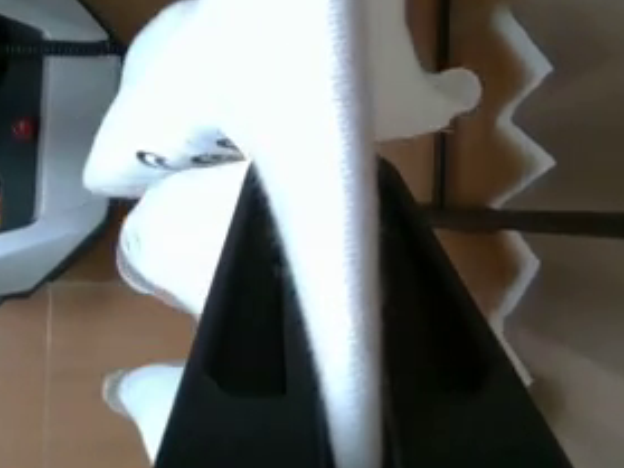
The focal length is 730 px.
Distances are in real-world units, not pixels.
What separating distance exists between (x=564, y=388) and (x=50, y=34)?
97.2 cm

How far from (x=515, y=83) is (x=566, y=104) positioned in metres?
0.10

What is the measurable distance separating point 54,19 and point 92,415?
654mm

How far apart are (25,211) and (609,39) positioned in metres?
0.85

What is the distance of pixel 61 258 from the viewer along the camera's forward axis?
94.0 centimetres

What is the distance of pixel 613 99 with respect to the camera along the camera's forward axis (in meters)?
1.05

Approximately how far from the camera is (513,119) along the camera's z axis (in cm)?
123.3

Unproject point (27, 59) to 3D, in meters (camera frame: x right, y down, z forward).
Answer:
(-0.364, -0.225, 0.894)

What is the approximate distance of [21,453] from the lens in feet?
3.87

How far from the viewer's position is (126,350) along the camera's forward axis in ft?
3.90

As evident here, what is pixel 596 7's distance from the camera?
1.06m

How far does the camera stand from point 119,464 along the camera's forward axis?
120.4cm

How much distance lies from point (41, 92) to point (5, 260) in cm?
22.9

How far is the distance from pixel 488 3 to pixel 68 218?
77.8 centimetres

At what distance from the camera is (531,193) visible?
1.26 m

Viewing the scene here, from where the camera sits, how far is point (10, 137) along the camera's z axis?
0.91 meters

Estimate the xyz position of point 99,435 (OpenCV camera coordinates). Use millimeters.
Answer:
(-353, 336, 1195)

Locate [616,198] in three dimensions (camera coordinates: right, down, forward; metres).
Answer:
(0.437, -0.053, 1.052)
